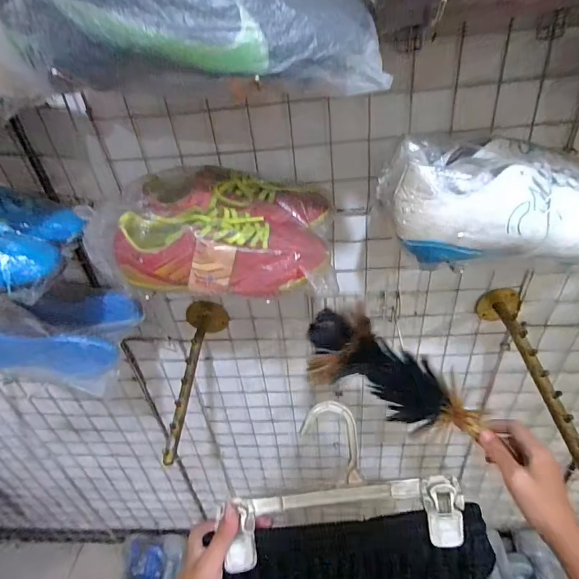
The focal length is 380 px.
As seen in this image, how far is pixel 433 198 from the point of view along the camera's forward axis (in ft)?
1.150

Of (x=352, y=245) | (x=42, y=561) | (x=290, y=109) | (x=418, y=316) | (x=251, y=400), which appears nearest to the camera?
(x=290, y=109)

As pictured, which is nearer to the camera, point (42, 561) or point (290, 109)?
point (290, 109)

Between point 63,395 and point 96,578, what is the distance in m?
0.784

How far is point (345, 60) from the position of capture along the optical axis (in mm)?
269

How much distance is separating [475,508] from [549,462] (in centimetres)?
9.3

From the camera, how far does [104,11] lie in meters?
0.248

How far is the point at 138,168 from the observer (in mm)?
509

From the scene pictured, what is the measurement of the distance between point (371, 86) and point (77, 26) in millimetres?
212

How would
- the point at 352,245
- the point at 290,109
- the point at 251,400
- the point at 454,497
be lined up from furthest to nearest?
the point at 251,400
the point at 352,245
the point at 290,109
the point at 454,497

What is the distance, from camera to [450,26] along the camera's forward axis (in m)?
0.389

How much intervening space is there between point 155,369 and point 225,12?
68.0 cm

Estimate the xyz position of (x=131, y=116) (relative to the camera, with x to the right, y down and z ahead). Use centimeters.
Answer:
(-19.7, -21.8, 46.9)

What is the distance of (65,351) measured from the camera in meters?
0.531

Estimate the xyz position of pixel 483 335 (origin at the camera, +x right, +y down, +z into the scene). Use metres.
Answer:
(0.347, 0.080, 0.681)

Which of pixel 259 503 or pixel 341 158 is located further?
pixel 341 158

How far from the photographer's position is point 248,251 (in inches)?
15.21

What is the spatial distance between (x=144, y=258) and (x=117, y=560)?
1.312 m

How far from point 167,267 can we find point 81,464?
3.012ft

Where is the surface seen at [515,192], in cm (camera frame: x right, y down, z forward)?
(20.6, -8.9, 33.9)

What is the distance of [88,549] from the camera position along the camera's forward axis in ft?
4.285

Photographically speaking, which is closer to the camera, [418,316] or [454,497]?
[454,497]

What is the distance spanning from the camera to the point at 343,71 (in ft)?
0.889
